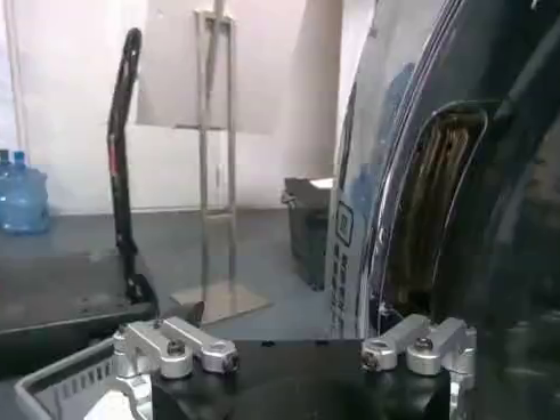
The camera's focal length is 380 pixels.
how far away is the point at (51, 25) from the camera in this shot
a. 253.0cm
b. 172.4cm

a

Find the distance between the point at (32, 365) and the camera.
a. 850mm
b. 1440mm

a

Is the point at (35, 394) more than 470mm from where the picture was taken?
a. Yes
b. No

a

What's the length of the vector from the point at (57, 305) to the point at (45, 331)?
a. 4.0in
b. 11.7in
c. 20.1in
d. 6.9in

a

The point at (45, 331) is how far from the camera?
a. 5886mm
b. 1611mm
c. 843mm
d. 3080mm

c

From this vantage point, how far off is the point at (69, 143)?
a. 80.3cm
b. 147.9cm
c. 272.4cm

c

